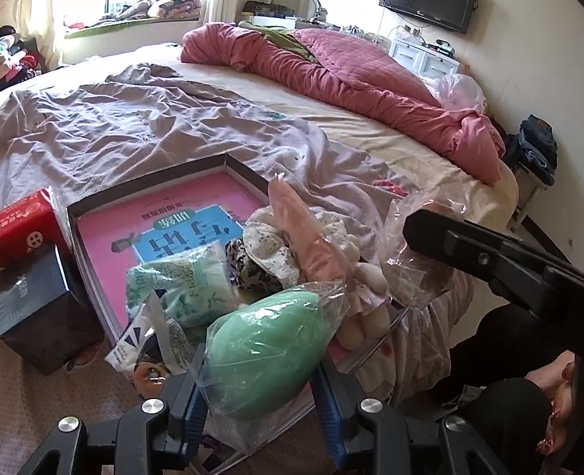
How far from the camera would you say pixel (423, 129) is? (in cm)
69.8 centimeters
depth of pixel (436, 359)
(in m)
0.292 meters
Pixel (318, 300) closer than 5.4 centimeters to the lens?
no
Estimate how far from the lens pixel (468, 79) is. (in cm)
77.7 centimeters
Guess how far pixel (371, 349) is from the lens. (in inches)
8.3 inches
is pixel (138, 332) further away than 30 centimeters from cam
no
